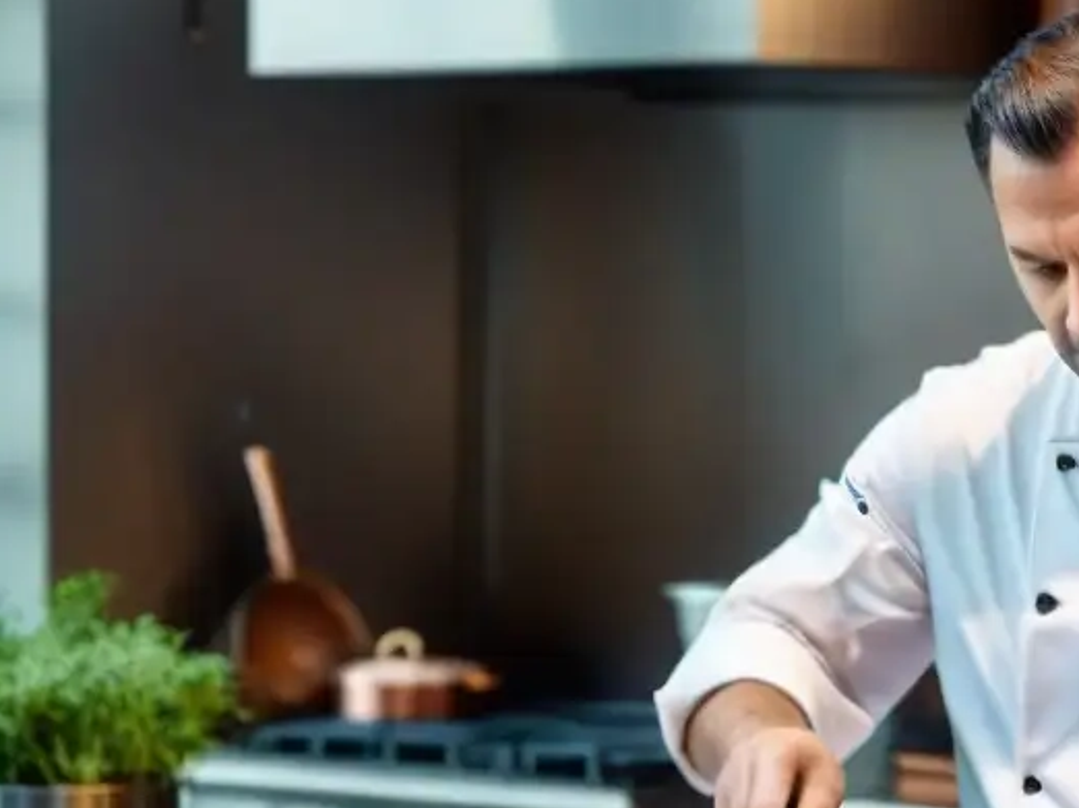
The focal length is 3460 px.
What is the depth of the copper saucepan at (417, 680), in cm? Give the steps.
Edge pixels: (337, 685), (497, 679)
True span ≈ 23.8 cm
Span in the image = sqrt((497 - 337)^2 + (685 - 679)^2) = 160 px
Depth = focal length * true span / span in the image = 3460 * 23.8 / 160 = 514.7 cm
